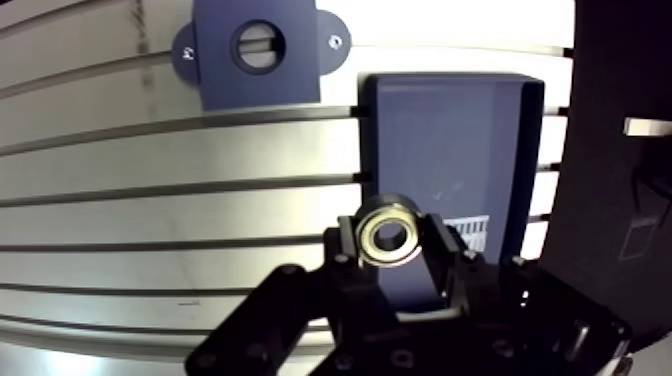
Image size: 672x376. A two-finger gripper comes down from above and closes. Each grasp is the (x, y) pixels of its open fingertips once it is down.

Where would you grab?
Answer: [[471, 55], [471, 96]]

